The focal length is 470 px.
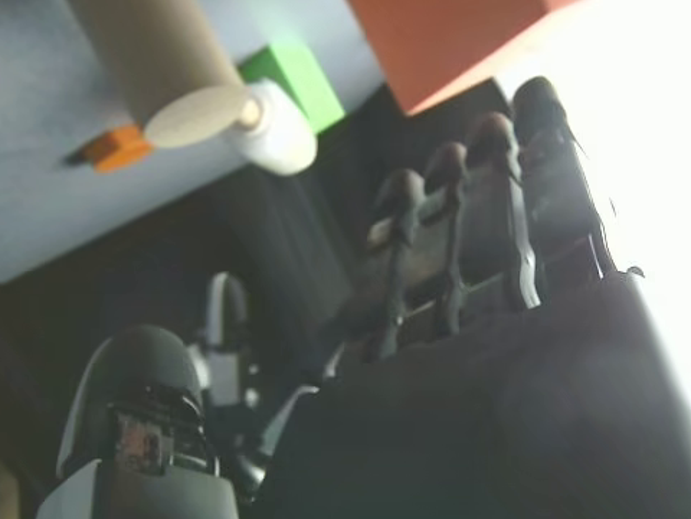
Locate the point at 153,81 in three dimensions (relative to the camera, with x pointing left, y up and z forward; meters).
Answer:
(0.061, 0.057, 0.160)

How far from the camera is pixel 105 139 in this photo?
37.3cm

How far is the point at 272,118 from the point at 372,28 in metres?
0.081

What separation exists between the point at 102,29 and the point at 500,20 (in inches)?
5.56

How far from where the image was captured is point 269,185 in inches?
36.41

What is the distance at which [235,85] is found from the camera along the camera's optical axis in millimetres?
168

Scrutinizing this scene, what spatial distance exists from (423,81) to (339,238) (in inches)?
29.55

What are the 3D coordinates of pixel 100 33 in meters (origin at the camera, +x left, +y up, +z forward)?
(0.079, 0.073, 0.164)

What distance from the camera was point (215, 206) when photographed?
89.1cm

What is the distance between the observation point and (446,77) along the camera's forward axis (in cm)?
21.8

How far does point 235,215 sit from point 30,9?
706 mm

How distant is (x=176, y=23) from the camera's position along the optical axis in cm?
16.2

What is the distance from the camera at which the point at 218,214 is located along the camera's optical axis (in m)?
0.891

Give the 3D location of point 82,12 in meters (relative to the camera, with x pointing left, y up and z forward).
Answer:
(0.085, 0.081, 0.166)

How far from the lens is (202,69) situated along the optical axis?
6.34 inches

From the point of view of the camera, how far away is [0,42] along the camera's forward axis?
0.211 metres
